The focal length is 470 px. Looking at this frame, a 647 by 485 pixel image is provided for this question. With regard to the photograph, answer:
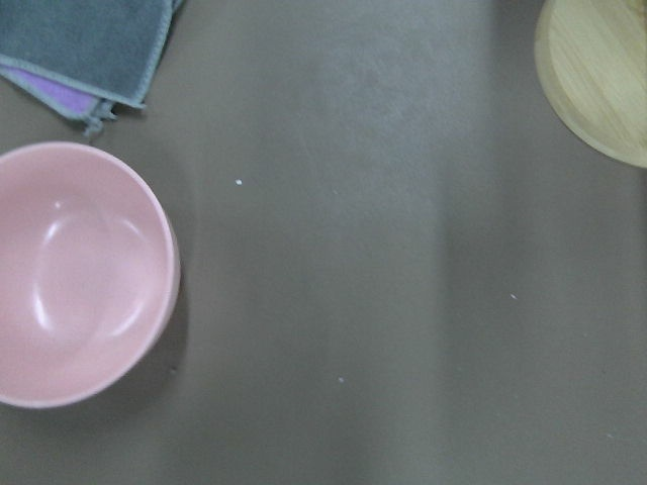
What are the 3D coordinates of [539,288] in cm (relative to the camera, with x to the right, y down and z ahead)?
(12.8, 2.8, 28.0)

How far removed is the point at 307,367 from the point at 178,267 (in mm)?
96

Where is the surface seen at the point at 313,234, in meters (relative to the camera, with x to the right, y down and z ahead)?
(-0.007, -0.004, 0.293)

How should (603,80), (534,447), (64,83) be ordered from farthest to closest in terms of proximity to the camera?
(64,83), (603,80), (534,447)

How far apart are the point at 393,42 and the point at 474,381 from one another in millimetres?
220

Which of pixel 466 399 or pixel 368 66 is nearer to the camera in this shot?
pixel 466 399

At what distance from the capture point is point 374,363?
10.98 inches

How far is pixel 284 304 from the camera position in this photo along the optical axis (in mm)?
287

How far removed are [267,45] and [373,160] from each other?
0.350 ft

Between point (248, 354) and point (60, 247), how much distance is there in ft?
0.458

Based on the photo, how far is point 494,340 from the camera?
0.277 meters

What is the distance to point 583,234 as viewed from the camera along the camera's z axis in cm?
28.3

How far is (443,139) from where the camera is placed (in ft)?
0.973

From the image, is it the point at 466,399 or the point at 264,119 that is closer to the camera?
the point at 466,399

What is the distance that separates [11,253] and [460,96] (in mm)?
300

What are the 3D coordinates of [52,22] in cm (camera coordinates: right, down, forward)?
(-18.5, -14.8, 31.5)

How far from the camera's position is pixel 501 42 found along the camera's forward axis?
304mm

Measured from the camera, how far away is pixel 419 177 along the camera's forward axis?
11.57 inches

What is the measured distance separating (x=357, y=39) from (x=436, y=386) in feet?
0.742

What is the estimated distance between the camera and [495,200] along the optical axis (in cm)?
28.9

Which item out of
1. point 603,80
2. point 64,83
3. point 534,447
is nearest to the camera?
point 534,447

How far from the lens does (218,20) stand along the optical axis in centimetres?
31.8

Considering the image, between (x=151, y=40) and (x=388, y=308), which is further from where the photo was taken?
(x=151, y=40)
